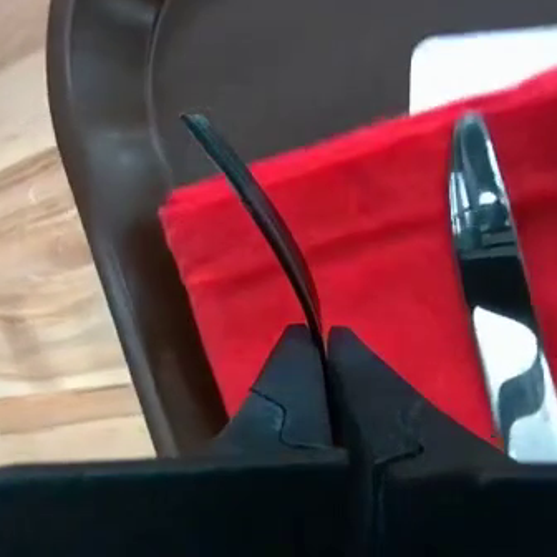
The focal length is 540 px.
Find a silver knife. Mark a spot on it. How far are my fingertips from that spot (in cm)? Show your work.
Where the fingertips would meet: pixel (331, 356), depth ≈ 11.0 cm
Silver knife: pixel (523, 397), depth ≈ 12.0 cm
Forward = object depth - fingertip depth = 12.0 - 11.0 = 1.0 cm
Right of the fingertips ≈ 4.4 cm
Down from the fingertips ≈ 1.1 cm
Distance = √(forward² + right² + down²) = √(1.0² + 4.4² + 1.1²) = 4.6 cm
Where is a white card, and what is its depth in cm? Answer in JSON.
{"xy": [468, 65], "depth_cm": 12.6}
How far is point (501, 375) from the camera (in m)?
0.121
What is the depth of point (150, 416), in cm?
16.2
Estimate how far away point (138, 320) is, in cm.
16.1
